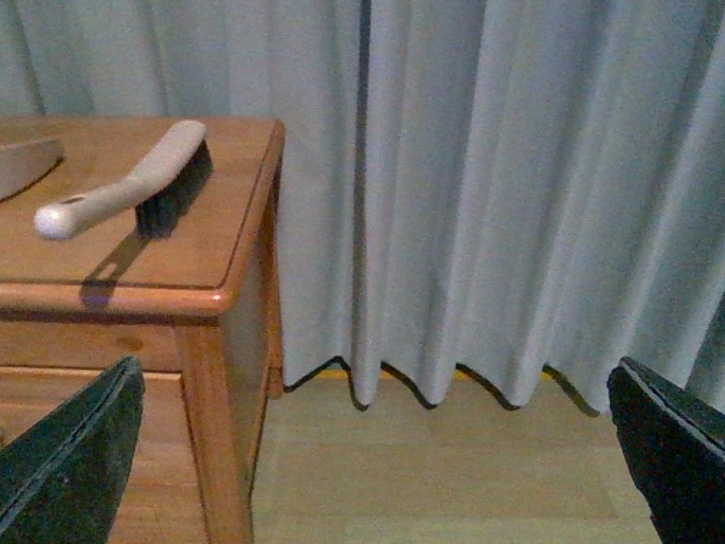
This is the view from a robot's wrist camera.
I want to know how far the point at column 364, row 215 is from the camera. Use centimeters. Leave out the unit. 84
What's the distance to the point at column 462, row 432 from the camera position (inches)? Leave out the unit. 41
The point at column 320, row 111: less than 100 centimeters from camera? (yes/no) yes
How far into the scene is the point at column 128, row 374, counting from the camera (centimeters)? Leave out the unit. 9
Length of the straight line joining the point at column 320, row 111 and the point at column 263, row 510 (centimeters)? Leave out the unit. 60
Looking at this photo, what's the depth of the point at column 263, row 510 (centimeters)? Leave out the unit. 87
